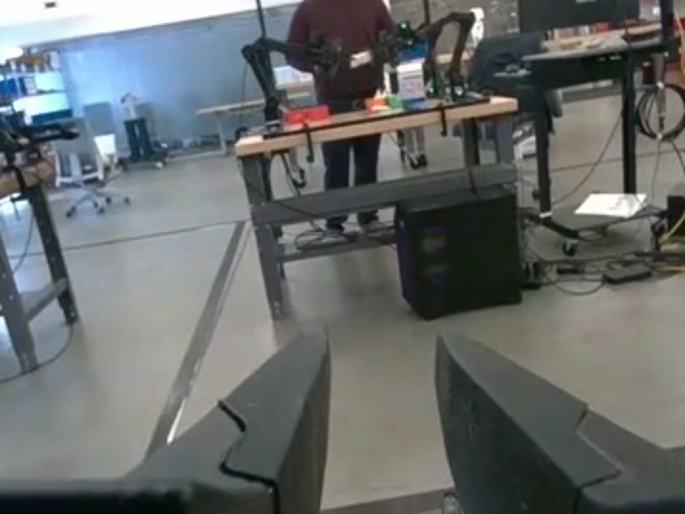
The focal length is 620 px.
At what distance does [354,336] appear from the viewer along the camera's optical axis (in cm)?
254.3

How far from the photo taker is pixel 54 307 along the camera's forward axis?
10.741 ft

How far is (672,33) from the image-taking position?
2771mm

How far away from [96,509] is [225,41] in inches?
213.70

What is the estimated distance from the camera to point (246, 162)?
8.753ft

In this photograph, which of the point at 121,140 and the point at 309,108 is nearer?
the point at 309,108

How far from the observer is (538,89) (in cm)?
288.6

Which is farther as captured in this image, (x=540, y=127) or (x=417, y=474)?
(x=540, y=127)

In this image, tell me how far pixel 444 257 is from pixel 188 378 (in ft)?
3.665

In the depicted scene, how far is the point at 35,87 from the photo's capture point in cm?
478.1

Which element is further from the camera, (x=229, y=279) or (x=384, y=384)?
(x=229, y=279)

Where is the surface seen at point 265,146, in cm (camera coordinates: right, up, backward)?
(-31.3, 44.9, -251.5)

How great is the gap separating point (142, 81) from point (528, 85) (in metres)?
3.386

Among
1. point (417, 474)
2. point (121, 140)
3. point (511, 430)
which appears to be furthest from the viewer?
point (121, 140)

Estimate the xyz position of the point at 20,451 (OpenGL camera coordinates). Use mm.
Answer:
(-1063, -642, -2019)

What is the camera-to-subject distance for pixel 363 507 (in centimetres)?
159.0

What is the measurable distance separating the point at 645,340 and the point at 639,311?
24.4 cm

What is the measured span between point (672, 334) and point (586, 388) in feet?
1.610

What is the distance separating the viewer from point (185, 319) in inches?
114.61

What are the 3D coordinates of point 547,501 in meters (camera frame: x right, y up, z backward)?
(0.021, -0.025, -0.065)

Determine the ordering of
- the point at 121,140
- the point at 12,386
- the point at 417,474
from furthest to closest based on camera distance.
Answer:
1. the point at 121,140
2. the point at 12,386
3. the point at 417,474

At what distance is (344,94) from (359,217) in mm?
743

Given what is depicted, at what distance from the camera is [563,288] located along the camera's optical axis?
272.7cm
